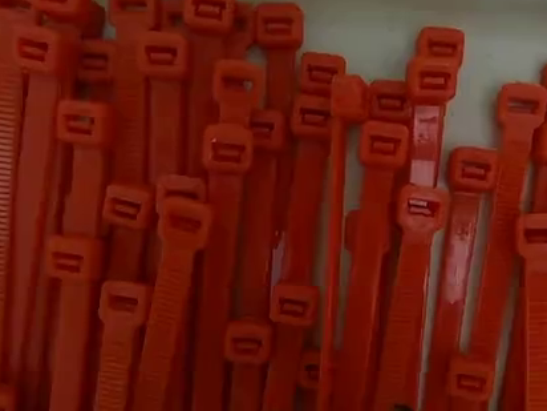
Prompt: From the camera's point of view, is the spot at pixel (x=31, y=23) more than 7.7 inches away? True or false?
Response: false

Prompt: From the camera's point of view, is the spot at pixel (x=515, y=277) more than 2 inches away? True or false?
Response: true

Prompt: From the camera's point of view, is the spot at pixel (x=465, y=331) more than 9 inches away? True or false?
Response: false

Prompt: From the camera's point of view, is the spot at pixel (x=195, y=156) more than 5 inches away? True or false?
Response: false

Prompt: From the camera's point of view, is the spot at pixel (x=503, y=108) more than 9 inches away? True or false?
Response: false

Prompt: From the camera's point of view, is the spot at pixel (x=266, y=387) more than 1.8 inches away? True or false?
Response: true

